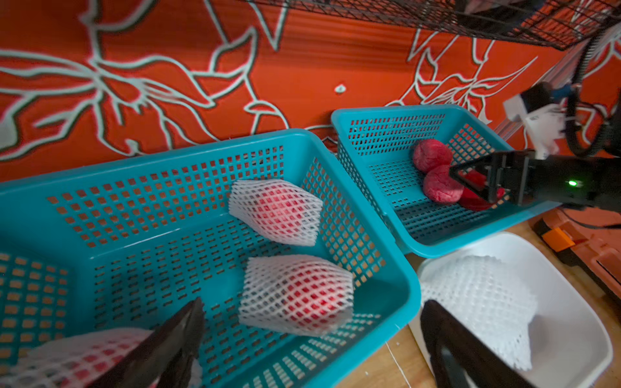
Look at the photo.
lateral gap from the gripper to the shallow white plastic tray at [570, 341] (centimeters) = right by 35.5
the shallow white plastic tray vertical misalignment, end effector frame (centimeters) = down by 22.7
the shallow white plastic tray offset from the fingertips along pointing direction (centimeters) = 11.6
